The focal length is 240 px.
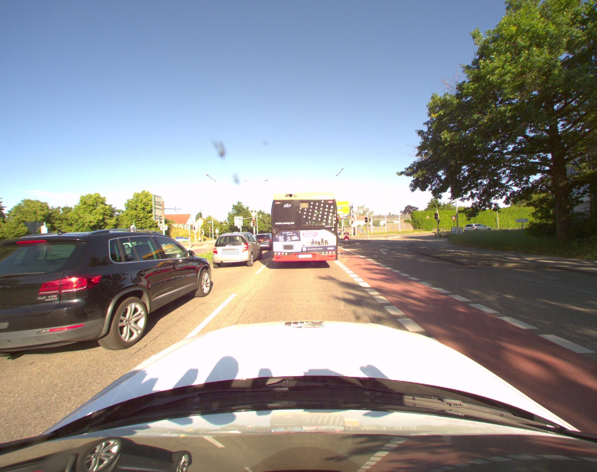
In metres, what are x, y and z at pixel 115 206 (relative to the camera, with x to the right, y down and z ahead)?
(-51.72, -8.11, 68.21)

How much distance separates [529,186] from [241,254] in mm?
18991

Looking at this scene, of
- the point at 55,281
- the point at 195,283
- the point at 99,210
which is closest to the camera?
the point at 55,281

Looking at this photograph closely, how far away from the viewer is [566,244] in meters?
10.9

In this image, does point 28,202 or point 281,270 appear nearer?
point 281,270

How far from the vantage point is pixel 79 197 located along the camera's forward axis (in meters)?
56.0

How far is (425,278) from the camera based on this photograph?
7522mm

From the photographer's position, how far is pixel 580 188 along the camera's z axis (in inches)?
653

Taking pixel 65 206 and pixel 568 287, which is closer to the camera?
pixel 568 287

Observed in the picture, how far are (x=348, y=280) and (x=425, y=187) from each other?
31.7 feet

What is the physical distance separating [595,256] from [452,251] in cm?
549

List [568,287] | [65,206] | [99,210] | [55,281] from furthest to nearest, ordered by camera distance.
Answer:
[65,206] → [99,210] → [568,287] → [55,281]

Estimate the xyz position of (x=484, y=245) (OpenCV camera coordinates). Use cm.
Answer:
(1160, 58, 1479)

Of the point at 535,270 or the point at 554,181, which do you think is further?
the point at 554,181

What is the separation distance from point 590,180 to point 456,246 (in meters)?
8.08

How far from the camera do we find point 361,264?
1066 cm

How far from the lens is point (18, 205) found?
214ft

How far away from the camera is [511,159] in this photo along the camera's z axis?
11.4m

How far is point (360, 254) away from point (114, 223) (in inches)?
2568

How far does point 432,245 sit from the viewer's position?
18.7 meters

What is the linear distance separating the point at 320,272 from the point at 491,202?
14.7 metres

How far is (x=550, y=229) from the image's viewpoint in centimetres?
1398

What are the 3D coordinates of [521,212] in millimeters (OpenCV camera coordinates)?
(62987, -6410, 66519)
